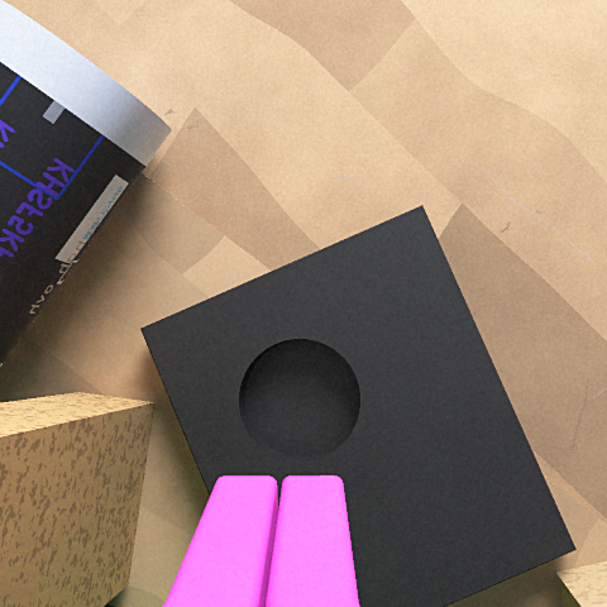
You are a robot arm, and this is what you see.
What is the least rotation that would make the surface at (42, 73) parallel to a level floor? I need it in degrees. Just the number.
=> 12
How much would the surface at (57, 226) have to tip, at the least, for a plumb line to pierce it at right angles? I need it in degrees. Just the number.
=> 65
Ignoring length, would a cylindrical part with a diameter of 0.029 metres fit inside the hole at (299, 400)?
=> Yep.
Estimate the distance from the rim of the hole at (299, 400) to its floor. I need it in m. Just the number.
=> 0.011
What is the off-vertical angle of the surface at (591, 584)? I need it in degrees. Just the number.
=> 0
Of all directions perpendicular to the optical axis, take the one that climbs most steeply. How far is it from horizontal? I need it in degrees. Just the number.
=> 7
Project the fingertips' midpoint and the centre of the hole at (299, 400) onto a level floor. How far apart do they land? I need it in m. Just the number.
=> 0.019
